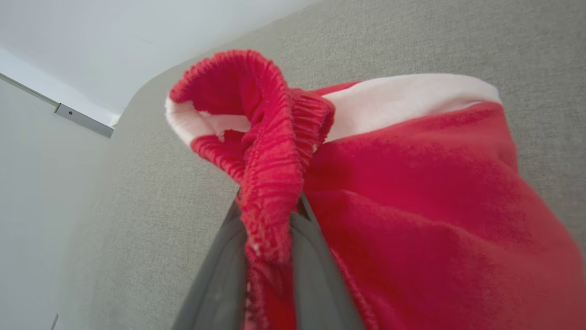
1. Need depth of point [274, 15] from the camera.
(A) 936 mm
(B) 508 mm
(B)
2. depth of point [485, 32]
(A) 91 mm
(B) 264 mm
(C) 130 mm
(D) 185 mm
(D)
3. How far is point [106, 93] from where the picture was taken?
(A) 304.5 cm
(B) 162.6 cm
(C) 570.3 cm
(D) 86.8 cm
(D)
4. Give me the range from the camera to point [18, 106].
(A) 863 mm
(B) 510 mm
(A)
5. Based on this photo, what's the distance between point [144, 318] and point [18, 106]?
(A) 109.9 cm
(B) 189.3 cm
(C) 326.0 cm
(A)
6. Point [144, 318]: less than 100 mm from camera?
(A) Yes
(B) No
(B)
